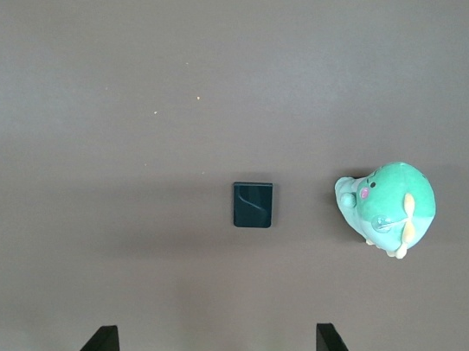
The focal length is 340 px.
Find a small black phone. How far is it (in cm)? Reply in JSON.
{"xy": [253, 205], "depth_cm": 61.9}
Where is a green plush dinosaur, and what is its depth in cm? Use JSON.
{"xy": [387, 208], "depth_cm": 44.0}
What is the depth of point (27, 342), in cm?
75.5
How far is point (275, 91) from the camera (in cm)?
58.0
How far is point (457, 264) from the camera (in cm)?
62.6
